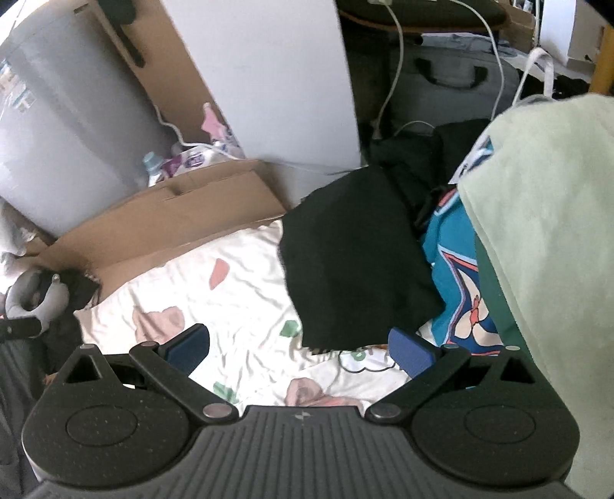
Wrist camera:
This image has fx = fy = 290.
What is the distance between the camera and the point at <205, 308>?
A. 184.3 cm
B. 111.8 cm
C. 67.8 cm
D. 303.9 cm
C.
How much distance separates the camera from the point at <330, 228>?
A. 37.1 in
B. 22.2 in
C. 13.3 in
B.
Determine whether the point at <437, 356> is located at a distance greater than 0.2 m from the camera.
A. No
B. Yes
A.
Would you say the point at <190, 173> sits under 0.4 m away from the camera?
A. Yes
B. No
B.
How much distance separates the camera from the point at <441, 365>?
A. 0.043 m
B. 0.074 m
B.
